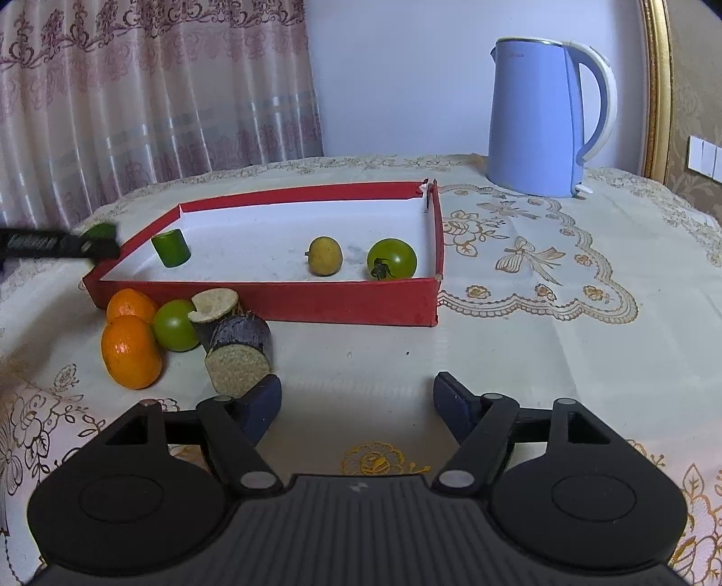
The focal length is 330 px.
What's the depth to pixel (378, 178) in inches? 19.3 inches.
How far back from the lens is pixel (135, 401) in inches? 6.4 inches.
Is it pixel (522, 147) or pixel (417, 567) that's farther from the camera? Pixel (522, 147).
